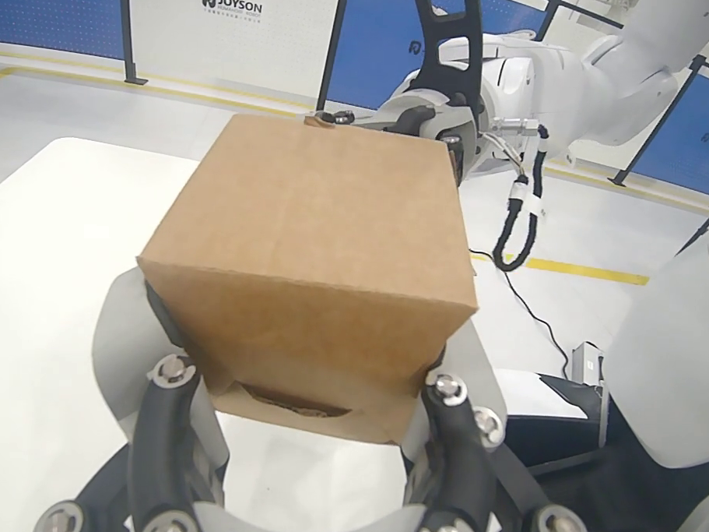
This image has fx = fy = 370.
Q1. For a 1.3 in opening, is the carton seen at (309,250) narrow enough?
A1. No

